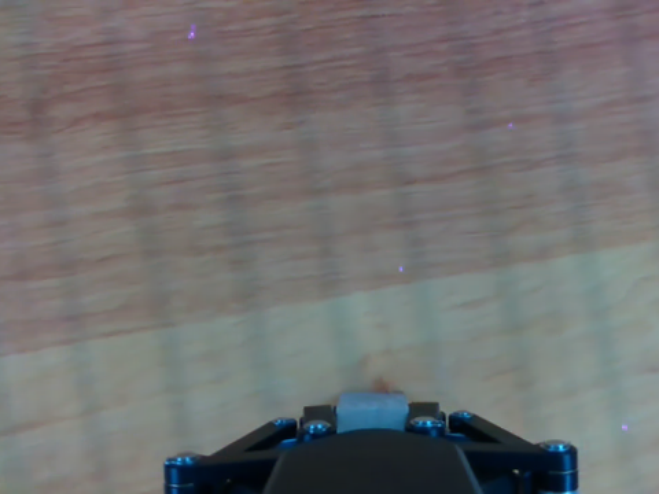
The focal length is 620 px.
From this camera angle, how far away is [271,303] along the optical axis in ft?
0.96

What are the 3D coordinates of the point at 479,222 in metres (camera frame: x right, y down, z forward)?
(0.071, -0.011, 0.289)

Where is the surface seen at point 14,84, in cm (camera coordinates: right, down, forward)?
(-14.6, -7.6, 30.3)

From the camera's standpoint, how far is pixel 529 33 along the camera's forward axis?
0.29 meters

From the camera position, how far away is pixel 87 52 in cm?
30.2

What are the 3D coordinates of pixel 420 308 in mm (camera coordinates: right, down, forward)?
(43, 29, 289)

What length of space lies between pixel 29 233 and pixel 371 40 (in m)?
0.18

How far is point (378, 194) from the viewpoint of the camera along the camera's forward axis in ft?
0.96

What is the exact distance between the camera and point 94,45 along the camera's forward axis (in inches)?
11.87

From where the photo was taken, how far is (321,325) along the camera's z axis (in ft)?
0.95

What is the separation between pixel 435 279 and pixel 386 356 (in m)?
0.04

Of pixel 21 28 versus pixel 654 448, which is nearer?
pixel 654 448

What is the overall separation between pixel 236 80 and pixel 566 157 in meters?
0.16

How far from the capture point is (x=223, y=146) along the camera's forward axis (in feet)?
0.97

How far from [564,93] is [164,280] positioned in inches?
8.21

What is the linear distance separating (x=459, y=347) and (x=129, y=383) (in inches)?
6.06

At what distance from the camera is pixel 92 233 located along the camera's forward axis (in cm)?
29.8

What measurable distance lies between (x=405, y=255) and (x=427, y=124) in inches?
2.50

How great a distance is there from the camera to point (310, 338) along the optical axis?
29.1 centimetres
